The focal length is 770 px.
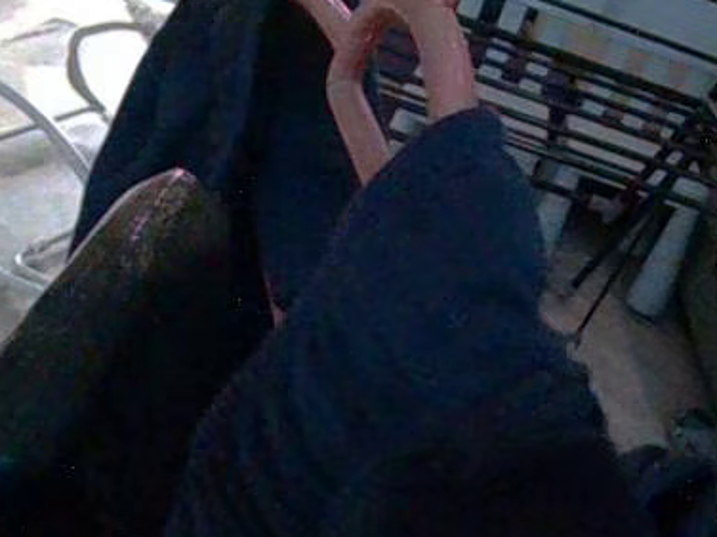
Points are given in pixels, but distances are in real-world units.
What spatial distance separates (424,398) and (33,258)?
1154mm

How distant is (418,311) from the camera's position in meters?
0.086

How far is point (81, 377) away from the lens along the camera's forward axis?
2.54 inches

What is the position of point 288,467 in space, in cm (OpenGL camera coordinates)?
(-0.7, -2.2, -8.6)

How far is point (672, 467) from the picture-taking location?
88 mm

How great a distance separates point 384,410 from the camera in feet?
0.275

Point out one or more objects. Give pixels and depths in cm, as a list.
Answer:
- dark garment [428,406]: 8.2 cm

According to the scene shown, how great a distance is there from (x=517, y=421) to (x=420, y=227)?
2.5 cm

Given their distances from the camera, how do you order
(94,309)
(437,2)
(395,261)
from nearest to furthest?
1. (94,309)
2. (395,261)
3. (437,2)

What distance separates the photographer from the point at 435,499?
7.7cm

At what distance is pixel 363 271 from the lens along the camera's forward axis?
91mm

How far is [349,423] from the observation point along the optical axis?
0.278ft

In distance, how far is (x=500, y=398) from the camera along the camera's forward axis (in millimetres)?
81

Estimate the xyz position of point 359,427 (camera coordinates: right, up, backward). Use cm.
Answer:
(0.0, -1.7, -8.4)

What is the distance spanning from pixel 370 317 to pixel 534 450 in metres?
0.023

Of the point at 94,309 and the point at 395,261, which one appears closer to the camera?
the point at 94,309
